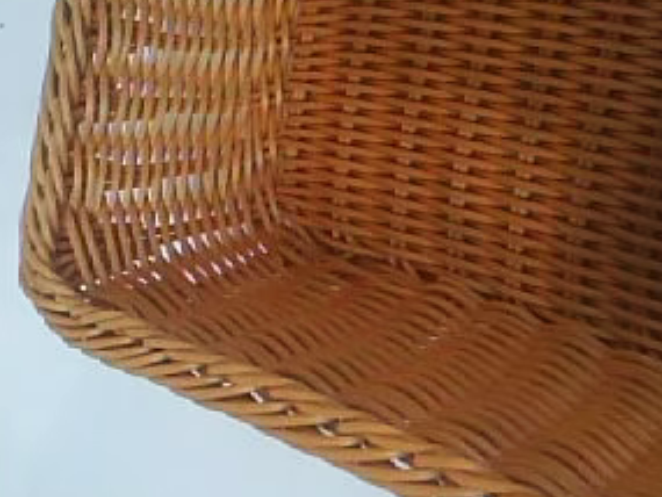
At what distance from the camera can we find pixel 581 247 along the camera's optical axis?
1.063 feet

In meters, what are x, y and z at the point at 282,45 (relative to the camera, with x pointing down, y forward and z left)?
(-0.070, 0.401, 0.017)

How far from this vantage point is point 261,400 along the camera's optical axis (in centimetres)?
29.7

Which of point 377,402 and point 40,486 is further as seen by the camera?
point 40,486

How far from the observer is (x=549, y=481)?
24.4 cm

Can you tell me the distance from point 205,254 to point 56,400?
0.453 feet

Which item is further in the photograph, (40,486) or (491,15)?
(40,486)

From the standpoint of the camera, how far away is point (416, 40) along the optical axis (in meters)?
0.36

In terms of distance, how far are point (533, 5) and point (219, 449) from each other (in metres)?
0.20

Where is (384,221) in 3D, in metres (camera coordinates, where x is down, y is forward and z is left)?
(-0.008, 0.374, -0.017)

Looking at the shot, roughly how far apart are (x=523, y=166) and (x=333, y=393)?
0.311 feet

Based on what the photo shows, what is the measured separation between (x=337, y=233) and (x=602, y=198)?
0.10 meters

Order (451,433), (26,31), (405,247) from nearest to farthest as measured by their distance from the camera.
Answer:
(451,433) < (405,247) < (26,31)

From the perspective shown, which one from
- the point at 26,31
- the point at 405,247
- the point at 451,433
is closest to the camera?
the point at 451,433

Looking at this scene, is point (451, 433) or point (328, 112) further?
point (328, 112)

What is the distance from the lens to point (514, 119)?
339 millimetres

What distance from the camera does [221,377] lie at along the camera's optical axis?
303 millimetres

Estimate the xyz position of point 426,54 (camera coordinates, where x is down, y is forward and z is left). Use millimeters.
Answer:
(-61, 362, -30)

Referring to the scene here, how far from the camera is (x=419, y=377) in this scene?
29.6 cm

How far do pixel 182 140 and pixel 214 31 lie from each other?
0.04 meters

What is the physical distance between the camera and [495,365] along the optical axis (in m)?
0.30

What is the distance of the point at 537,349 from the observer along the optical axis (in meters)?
0.31

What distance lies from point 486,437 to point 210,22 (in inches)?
7.16
